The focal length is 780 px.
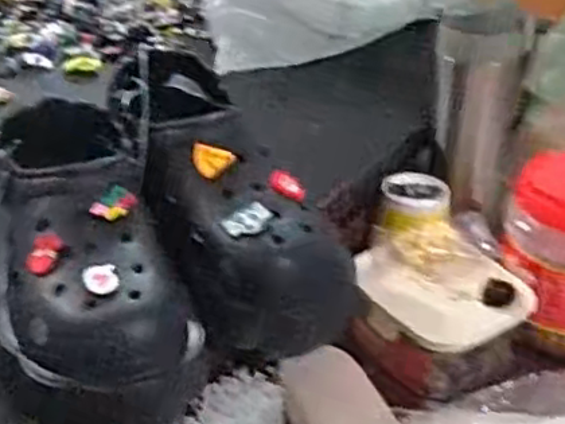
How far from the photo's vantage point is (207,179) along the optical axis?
0.507 m

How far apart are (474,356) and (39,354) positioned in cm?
35.4

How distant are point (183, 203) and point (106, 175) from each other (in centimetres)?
5.2

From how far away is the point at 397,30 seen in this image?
0.852 meters

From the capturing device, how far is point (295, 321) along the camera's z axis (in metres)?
0.500

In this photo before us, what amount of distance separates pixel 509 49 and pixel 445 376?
277 millimetres

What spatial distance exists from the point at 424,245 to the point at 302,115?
16.8 cm

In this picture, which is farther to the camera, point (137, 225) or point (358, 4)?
point (358, 4)

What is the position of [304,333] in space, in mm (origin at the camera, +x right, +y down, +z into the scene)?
(11, 74, 509)

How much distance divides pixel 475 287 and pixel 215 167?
0.793 ft

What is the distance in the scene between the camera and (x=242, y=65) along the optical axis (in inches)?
29.82

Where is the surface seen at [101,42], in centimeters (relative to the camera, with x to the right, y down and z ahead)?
(-19.9, -18.7, 84.1)

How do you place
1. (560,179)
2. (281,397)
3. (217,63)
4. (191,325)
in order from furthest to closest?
(217,63) > (560,179) > (281,397) > (191,325)

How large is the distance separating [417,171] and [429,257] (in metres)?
0.128

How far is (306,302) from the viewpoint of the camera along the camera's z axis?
502 millimetres

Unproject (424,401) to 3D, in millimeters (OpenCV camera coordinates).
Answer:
(97, 134, 614)

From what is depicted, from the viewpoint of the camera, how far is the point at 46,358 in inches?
16.24

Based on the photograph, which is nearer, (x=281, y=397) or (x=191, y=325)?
(x=191, y=325)

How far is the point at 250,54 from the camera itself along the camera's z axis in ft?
2.503

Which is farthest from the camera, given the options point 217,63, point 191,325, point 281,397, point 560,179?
point 217,63

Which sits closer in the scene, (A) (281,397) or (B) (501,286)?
(A) (281,397)

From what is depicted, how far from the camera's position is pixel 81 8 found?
90.6cm

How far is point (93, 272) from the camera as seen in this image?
0.426m
